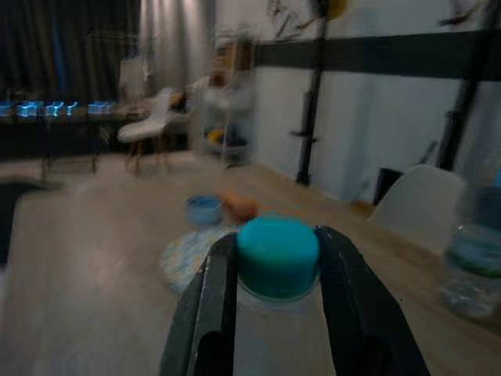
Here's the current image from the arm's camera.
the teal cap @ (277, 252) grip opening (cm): 2.4
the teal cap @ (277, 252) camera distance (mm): 95
